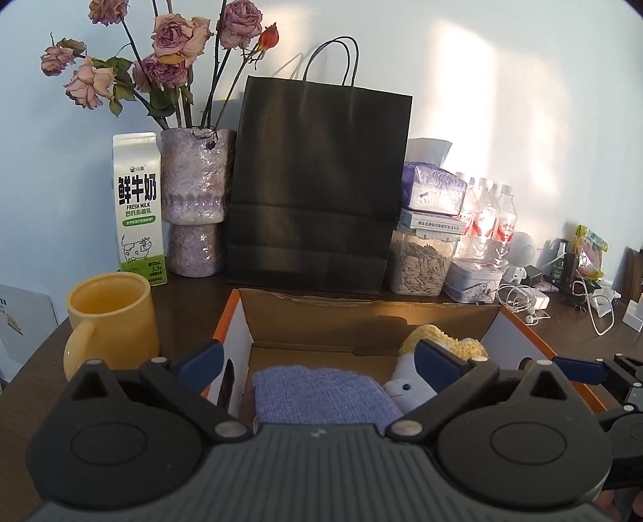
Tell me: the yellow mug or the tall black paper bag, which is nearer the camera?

the yellow mug

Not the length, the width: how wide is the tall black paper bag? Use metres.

0.251 m

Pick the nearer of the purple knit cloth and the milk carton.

the purple knit cloth

